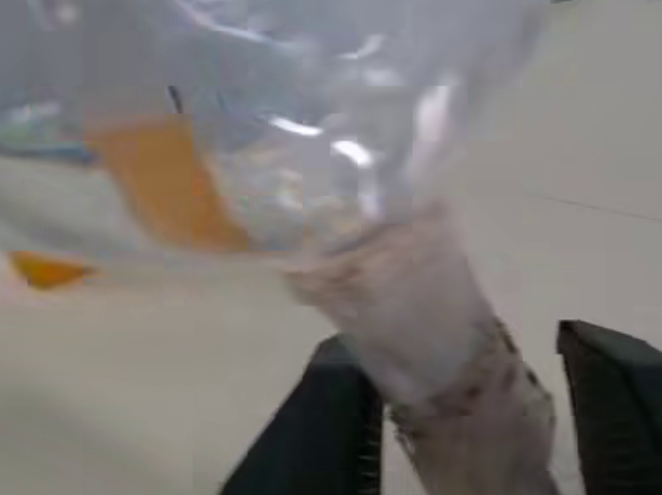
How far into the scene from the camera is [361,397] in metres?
0.072

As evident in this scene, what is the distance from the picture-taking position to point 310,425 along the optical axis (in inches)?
2.66

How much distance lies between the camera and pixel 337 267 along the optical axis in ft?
0.235

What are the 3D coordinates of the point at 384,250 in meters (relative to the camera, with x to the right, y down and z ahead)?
(0.006, 0.000, 0.070)

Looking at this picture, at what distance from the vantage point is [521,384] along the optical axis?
0.255 ft

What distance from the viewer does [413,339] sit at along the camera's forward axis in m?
0.073

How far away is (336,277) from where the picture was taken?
71 millimetres

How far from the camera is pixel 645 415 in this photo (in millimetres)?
65

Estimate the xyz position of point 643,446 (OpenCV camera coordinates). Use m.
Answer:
(0.031, 0.020, 0.064)

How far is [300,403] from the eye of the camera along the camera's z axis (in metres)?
0.071

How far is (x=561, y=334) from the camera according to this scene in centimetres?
9.1
